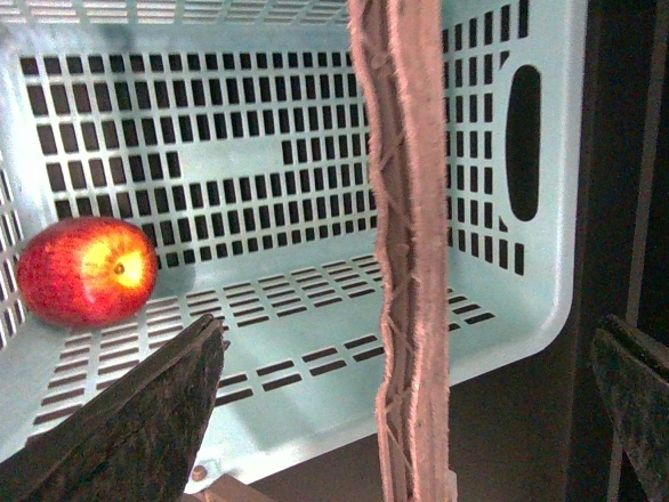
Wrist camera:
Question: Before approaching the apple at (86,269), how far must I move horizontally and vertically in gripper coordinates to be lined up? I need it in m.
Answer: Left: 0.181 metres, down: 0.090 metres.

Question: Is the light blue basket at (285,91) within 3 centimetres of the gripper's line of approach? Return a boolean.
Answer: False

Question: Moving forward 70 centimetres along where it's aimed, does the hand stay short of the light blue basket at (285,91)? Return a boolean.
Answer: False

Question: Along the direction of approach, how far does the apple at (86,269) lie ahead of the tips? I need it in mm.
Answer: 154 millimetres.

